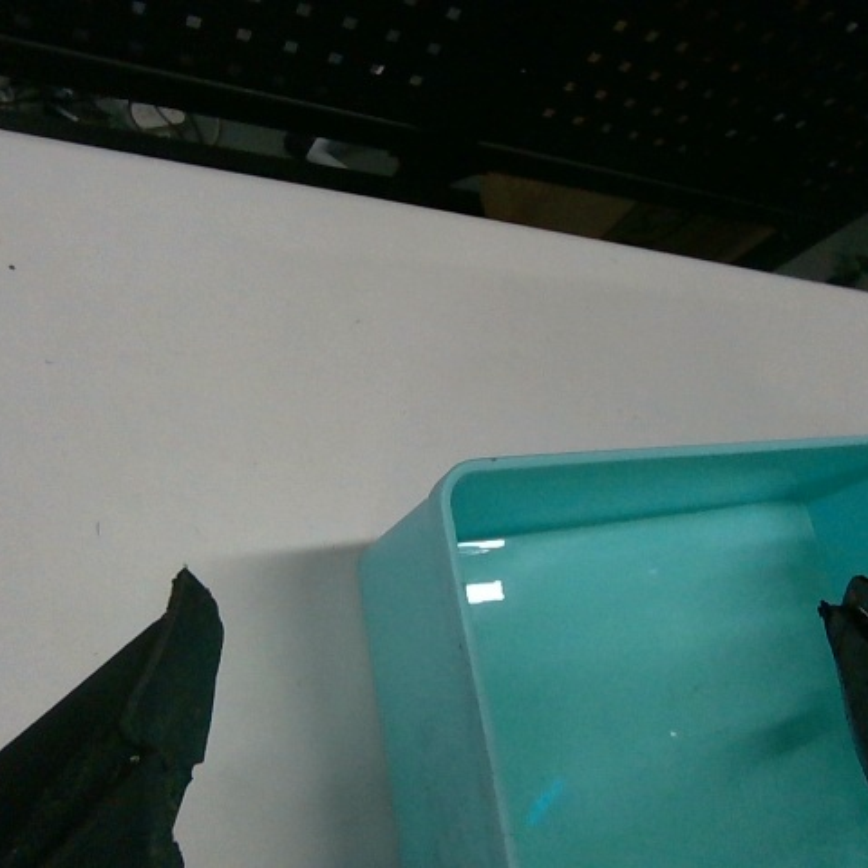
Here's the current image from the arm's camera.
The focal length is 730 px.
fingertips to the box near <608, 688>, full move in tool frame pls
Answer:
right 5.8 centimetres; down 19.8 centimetres; forward 16.2 centimetres
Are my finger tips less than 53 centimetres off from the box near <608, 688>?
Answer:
yes
